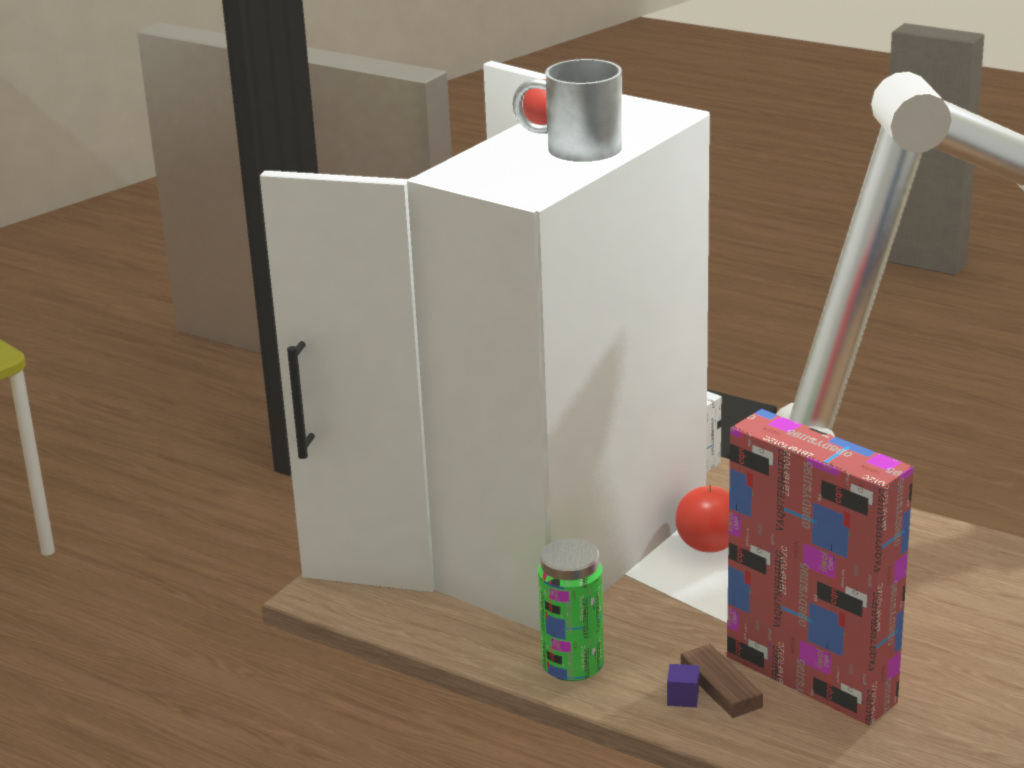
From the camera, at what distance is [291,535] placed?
411.2 centimetres

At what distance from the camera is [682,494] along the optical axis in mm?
2318

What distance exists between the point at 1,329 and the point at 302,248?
3206 millimetres

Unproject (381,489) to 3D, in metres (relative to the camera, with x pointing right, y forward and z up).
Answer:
(-0.147, 2.179, -0.119)

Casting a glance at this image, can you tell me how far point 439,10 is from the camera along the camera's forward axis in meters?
6.571

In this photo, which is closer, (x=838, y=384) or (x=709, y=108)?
(x=838, y=384)

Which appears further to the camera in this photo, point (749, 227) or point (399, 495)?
point (749, 227)

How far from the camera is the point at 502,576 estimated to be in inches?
84.93

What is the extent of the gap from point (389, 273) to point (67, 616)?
2.063 meters

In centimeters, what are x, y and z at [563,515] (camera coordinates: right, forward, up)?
(5.6, 210.3, -14.3)

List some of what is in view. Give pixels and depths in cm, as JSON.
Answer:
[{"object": "cube", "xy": [683, 685], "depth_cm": 201.5}, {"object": "box", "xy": [817, 563], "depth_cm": 195.3}]

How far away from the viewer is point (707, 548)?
225.8cm

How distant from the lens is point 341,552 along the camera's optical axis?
2.235m

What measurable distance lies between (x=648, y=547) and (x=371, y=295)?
47.5cm

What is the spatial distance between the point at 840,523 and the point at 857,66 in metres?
4.982

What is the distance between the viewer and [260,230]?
13.301ft

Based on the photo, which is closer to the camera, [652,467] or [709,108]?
[652,467]

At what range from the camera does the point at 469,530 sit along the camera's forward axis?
7.086 feet
